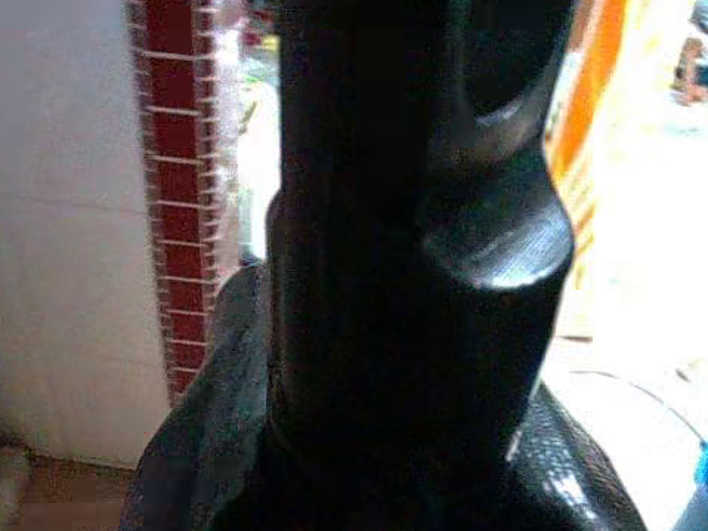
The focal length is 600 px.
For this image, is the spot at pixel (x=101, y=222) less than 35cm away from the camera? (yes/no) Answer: no
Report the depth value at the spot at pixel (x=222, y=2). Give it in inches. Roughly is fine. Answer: 19in
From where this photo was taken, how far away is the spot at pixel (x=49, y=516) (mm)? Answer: 827mm
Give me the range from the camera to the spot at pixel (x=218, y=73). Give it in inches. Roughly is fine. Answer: 20in
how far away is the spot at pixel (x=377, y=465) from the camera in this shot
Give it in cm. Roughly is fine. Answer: 6cm
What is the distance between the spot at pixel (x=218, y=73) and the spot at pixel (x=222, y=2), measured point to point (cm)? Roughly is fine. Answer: 6cm
